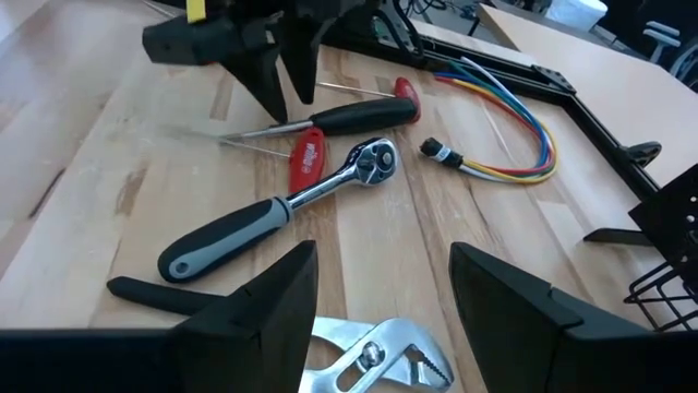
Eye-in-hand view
[request] The black-handled screwdriver at column 366, row 116 vs the grey-and-black tool handle at column 209, row 246, closer to tool tip?
[reply] grey-and-black tool handle
